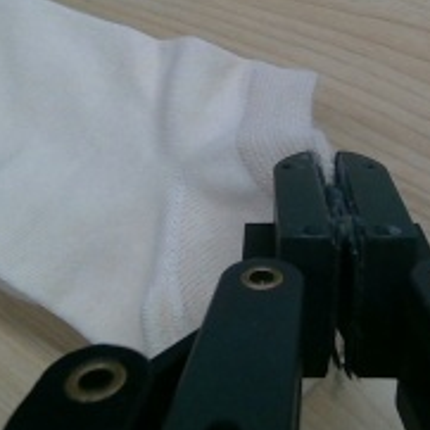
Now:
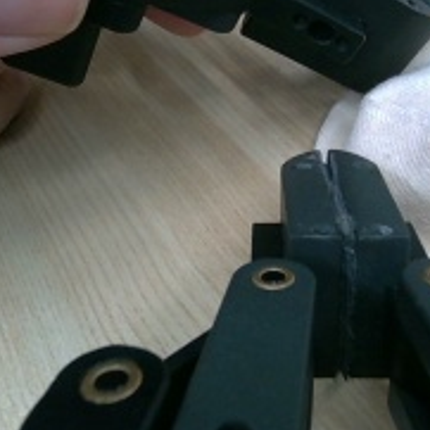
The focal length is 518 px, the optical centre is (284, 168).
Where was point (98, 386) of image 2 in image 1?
on the gripper
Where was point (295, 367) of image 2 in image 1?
on the gripper
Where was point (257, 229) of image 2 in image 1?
on the gripper
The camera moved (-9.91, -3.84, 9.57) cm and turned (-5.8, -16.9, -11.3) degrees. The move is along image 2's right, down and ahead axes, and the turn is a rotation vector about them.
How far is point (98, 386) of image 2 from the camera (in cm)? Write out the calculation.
Same point in image 1: it moves with the camera, so can't triangulate
Depth by eye ~ 6.4 cm
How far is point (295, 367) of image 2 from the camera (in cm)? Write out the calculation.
Same point in image 1: it moves with the camera, so can't triangulate
Depth by eye ~ 6.2 cm
